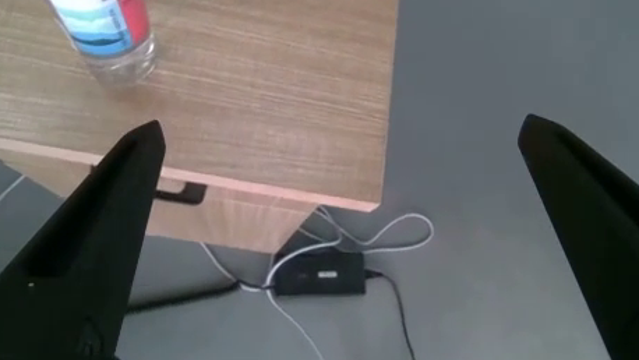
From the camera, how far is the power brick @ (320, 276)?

About 42.7 in

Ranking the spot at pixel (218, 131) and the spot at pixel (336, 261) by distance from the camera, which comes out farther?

The spot at pixel (336, 261)

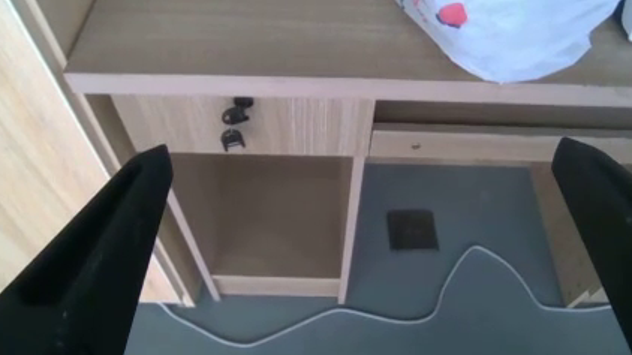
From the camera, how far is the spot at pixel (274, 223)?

About 40.8 in

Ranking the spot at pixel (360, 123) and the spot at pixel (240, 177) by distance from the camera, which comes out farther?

The spot at pixel (240, 177)

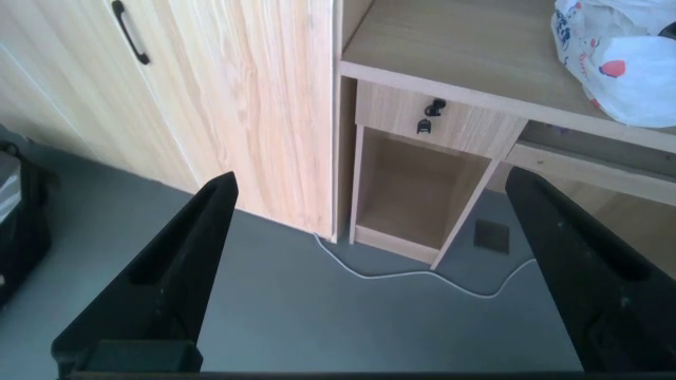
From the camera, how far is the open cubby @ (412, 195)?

About 43.5 in

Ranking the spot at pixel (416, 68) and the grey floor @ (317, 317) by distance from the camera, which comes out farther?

The grey floor @ (317, 317)

